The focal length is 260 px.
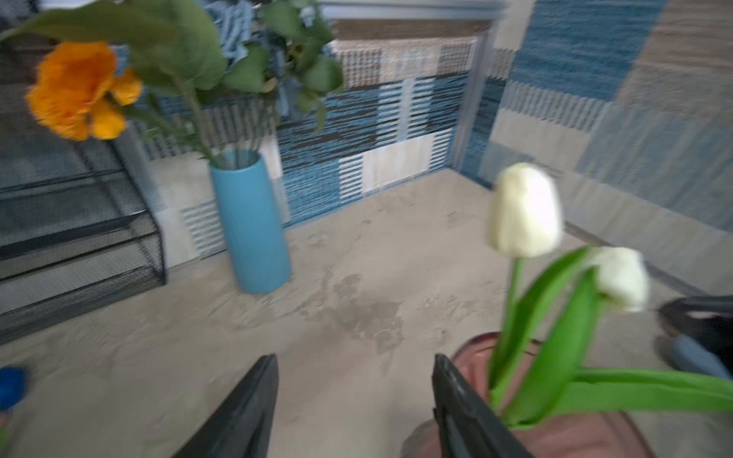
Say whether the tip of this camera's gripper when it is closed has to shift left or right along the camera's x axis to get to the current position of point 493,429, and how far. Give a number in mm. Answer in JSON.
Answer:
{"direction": "right", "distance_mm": 36}

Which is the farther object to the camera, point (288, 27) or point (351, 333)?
point (351, 333)

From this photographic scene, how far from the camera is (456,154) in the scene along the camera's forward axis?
2.704 feet

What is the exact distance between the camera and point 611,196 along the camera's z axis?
1.821ft

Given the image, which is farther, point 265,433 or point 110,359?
point 110,359

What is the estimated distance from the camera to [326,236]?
565 millimetres

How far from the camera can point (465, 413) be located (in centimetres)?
7.1

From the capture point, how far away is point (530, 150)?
0.661 m

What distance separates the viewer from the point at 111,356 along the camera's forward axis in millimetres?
366

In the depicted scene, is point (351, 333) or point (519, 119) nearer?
point (351, 333)

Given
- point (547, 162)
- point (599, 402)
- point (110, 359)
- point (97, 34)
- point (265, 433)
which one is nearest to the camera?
point (265, 433)

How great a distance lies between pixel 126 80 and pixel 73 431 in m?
0.381

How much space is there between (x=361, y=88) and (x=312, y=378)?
51.6 centimetres

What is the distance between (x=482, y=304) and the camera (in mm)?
441

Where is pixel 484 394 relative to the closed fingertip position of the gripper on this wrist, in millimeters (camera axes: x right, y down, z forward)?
(89, 57, 76)

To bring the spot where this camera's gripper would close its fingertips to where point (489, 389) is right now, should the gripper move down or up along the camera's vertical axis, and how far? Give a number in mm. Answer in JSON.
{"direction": "down", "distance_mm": 52}

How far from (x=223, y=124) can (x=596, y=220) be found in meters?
0.815

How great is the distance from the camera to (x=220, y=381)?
344 mm

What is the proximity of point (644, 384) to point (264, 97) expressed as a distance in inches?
15.59

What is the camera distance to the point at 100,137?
0.208 m

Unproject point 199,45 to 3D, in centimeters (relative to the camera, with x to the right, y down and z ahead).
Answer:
(-13.0, -14.0, 21.9)

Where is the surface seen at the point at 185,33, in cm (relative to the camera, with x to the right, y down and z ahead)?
(-13.7, -14.5, 21.1)

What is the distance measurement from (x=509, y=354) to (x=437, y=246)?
40.2 centimetres

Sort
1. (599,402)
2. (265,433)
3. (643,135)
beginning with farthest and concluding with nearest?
(643,135), (599,402), (265,433)

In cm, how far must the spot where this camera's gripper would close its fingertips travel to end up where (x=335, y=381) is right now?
29.5

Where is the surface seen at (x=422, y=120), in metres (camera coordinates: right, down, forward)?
(0.193, -0.259, 0.700)

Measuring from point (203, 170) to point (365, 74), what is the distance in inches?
14.53
